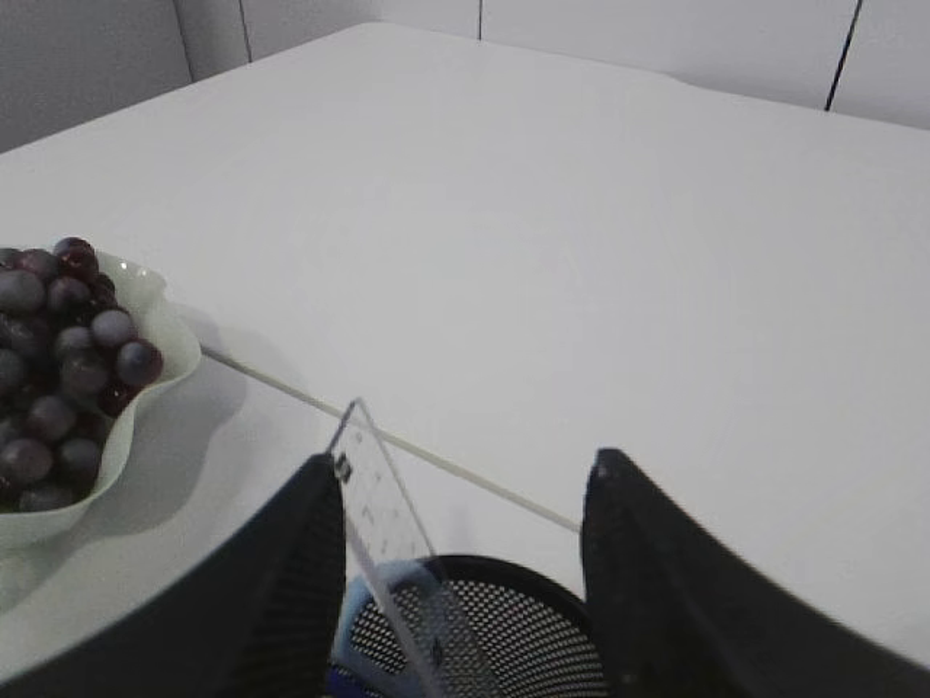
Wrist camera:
Is the pale plate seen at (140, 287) sitting left or right of the fingertips? Answer: Left.
Robot self-check: advance 0.2 meters in gripper direction; still short of the pale plate? Answer: Yes.
